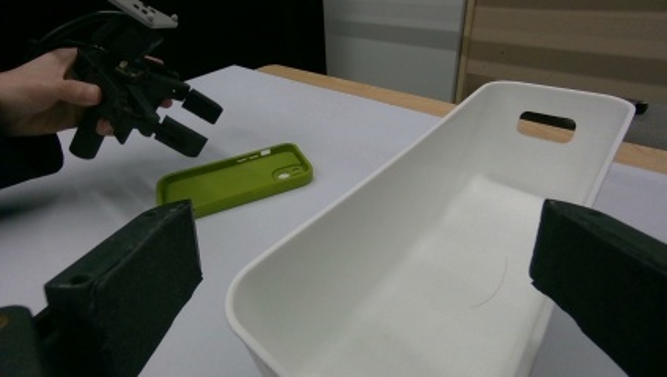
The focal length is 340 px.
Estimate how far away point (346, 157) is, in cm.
38.4
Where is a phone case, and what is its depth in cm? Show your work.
Pixel: (225, 184)
Opposite edges: (158, 202), (309, 162)
Apparent size = √((309 − 158)² + (202 − 162)²) = 156 px
Physical size ≈ 15.4 cm
Distance = focal length × physical size ÷ apparent size = 340 × 15.4 ÷ 156 = 33.6 cm
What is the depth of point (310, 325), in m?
0.182
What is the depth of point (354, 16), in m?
1.622
